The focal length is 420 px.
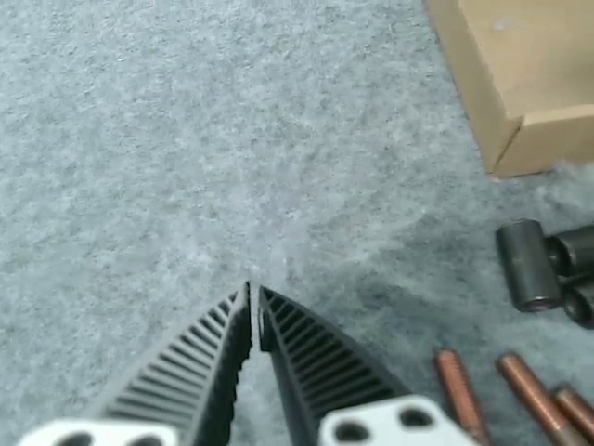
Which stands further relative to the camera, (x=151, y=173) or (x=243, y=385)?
(x=151, y=173)

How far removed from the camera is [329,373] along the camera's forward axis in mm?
92

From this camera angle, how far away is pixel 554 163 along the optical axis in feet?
0.594

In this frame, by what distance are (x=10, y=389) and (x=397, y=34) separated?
0.252m

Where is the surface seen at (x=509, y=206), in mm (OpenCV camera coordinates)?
(89, -9, 176)

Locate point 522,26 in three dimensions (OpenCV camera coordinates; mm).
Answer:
(121, -109, 226)

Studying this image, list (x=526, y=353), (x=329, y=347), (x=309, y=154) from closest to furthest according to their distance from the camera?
1. (x=329, y=347)
2. (x=526, y=353)
3. (x=309, y=154)

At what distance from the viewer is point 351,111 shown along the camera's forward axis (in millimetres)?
211

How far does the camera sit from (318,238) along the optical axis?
0.608ft

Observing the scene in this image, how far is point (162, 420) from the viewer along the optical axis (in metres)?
0.079

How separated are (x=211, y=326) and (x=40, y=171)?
0.557 ft

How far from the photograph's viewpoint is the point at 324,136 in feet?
0.683

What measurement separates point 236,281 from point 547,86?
0.582 ft

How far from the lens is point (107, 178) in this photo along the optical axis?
0.215 m

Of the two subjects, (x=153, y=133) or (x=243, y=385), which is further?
(x=153, y=133)

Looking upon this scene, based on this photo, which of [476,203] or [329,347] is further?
[476,203]

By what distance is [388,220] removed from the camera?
0.603ft

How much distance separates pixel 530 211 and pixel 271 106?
5.22 inches

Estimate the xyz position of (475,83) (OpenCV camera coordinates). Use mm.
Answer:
(79, -64, 186)

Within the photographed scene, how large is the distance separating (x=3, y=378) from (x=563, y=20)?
0.324 m

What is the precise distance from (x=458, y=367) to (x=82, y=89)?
24.3cm

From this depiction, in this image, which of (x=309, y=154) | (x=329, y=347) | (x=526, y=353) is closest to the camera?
(x=329, y=347)

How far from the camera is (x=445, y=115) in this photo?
202 millimetres
